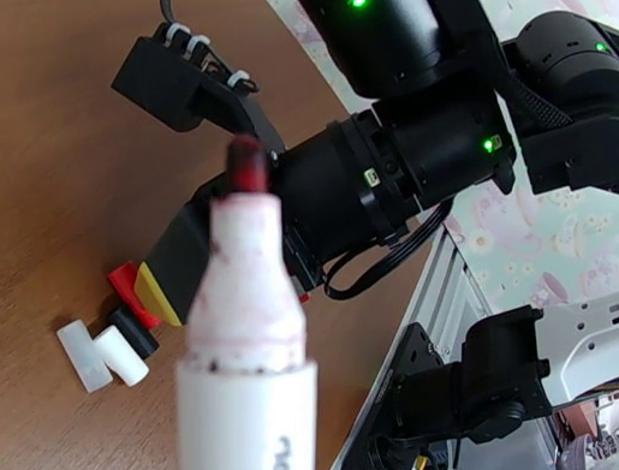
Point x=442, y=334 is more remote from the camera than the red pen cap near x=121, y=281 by two hundred ninety-two millimetres.
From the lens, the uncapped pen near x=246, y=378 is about forty-five millimetres away.
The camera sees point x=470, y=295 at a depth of six hundred sixty-two millimetres.
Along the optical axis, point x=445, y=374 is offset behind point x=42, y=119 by one hundred twenty-three millimetres.
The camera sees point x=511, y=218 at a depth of six hundred forty-nine millimetres.
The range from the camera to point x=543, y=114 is one hundred eighty-one millimetres.
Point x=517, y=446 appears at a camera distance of six hundred nineteen millimetres.
